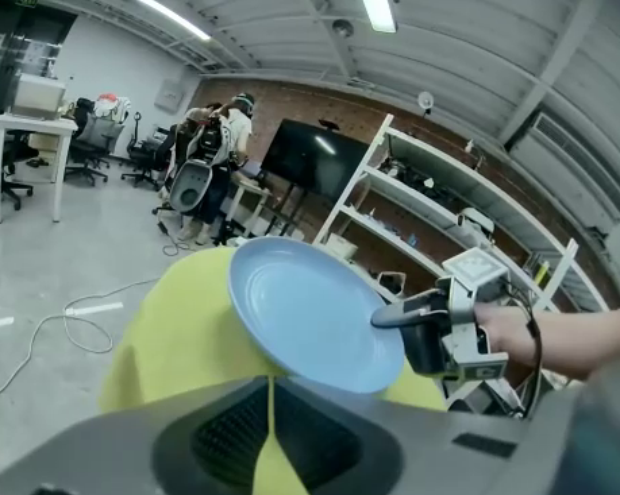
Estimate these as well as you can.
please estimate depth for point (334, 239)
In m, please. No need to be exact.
1.99 meters
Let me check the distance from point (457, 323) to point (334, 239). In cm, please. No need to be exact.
179 centimeters
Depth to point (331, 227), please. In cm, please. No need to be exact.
256 centimeters
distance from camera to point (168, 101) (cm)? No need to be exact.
345 centimeters
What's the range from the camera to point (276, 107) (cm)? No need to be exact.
297 centimeters
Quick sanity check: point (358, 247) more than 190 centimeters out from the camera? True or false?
true
